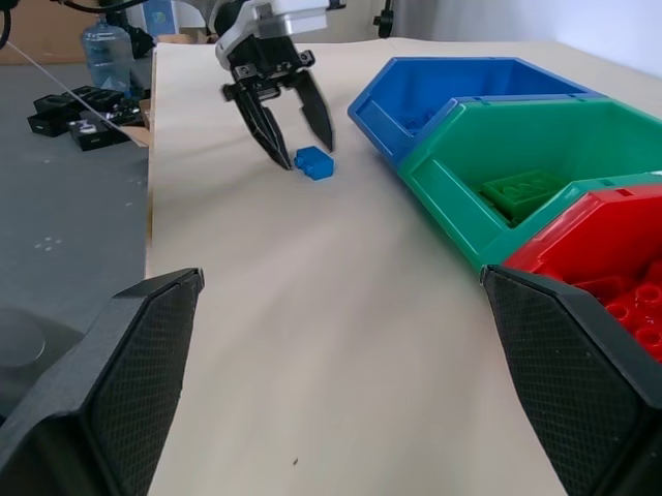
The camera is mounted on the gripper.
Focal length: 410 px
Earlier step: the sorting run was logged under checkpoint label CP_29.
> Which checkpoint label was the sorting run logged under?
Checkpoint label CP_29
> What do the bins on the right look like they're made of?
They look like they're made of plastic.
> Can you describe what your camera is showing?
A pale tabletop holds a row of blue, green and red bins with toy bricks in them, while another robot gripper reaches down to a blue brick near the far side and my own dark gripper fingers frame the view.
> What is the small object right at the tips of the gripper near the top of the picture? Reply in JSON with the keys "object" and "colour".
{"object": "toy brick", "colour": "blue"}
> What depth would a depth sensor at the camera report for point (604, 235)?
20.5cm
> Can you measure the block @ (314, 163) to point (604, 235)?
21.1cm
